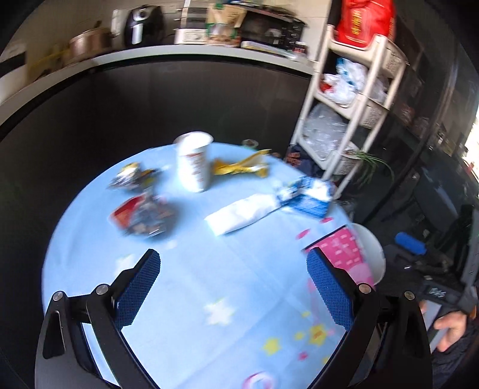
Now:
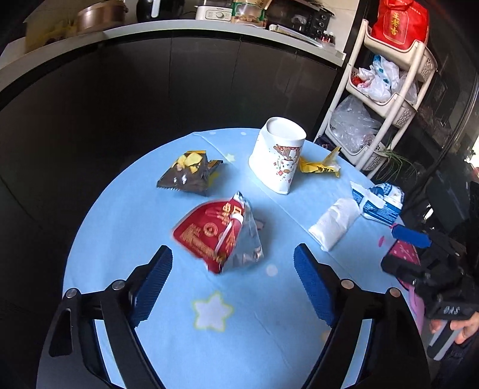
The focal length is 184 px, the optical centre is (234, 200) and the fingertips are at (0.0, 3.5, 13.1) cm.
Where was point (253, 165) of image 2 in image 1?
[179, 172]
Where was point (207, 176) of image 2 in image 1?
[139, 180]
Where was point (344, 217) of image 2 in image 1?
[251, 209]
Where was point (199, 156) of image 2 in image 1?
[133, 167]
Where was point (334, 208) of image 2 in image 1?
[239, 201]
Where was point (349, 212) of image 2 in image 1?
[260, 205]
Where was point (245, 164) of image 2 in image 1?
[175, 171]
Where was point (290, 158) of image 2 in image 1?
[194, 162]
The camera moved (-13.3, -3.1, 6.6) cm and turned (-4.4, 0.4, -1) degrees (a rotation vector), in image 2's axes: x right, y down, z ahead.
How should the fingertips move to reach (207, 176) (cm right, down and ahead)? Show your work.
Match in image 1: (139, 180)
Lens distortion: too large to triangulate
Depth ≈ 21.3 cm
Right of the camera = (x − centre x) × depth ÷ focal length = (207 − 234) × 21.3 ÷ 184 = -3.1 cm
Down from the camera = (y − centre y) × depth ÷ focal length = (176 − 200) × 21.3 ÷ 184 = -2.8 cm
From the fingertips = (right, down, depth) − fingertips = (-3.1, -2.8, 21.3) − (0.0, 3.5, 13.1) = (-3.1, -6.3, 8.2) cm
Between the fingers? no
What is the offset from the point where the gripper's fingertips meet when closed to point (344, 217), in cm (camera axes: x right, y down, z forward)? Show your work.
Match in image 1: (251, 209)
Lens distortion: too large to triangulate
Depth ≈ 22.3 cm
Right of the camera ≈ 15.4 cm
Down from the camera ≈ 2.3 cm
From the fingertips = (right, down, depth) − fingertips = (15.4, 2.3, 22.3) − (0.0, 3.5, 13.1) = (15.4, -1.2, 9.2) cm
Between the fingers? no
